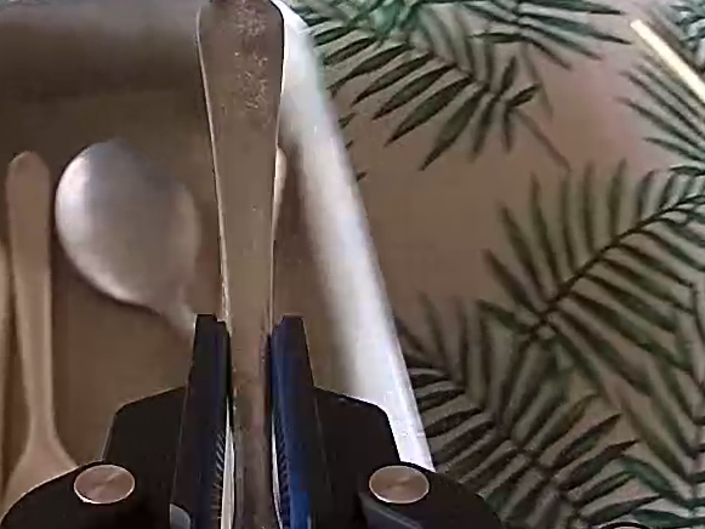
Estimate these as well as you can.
Against the metal spoon at x=123, y=226, is the metal utensil at x=245, y=137 positioned right or left in this shot? -> Right
Is the metal utensil at x=245, y=137 positioned nearer to the camera than the metal spoon at x=123, y=226, or farther away from it? Answer with closer or farther. -> Closer
To put the metal spoon at x=123, y=226 at the metal utensil at x=245, y=137, which way in the frame must it move? Answer with up or down. -> Up
Is the width of the metal spoon at x=123, y=226 too great for fingers that open to 10 centimetres? Yes or no? -> No
